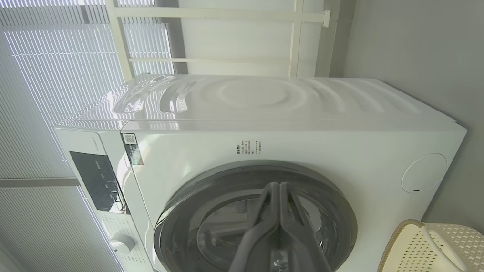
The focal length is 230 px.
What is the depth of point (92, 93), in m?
1.14
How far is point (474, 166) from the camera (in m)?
0.46
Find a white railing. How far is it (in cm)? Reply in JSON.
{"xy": [295, 16], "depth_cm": 103.7}
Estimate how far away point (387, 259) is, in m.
0.56
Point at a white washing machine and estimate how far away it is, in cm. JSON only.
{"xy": [179, 146], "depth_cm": 42.6}
